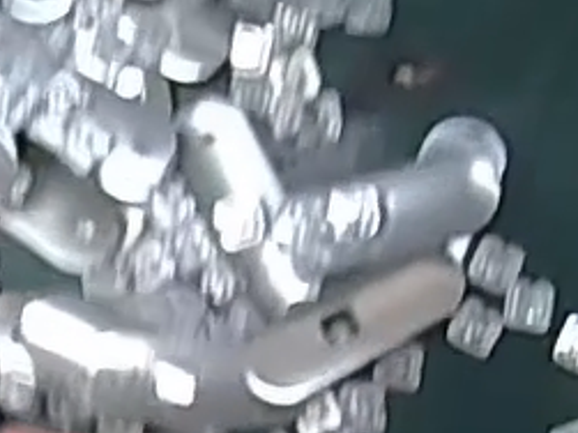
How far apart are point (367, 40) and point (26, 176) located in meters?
0.081

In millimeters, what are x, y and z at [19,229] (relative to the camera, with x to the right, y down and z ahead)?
(-59, 3, 304)

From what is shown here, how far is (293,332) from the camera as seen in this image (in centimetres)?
29.6

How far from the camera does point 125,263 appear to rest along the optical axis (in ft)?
0.990

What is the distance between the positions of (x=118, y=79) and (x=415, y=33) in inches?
2.62

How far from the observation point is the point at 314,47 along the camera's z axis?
0.301 m

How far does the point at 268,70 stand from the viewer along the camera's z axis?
0.990ft

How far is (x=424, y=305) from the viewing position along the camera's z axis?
29.0cm

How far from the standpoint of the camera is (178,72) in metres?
0.302

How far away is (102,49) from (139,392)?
7.6 cm

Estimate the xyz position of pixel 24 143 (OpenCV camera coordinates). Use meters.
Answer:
(-0.057, -0.016, 0.301)

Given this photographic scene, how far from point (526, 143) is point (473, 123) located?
13 millimetres

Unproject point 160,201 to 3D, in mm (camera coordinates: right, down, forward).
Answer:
(-28, -3, 302)

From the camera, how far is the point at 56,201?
304 millimetres

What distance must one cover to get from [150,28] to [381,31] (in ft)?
0.166

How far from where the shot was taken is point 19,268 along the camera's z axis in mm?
309

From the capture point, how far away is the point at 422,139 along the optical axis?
29.7cm
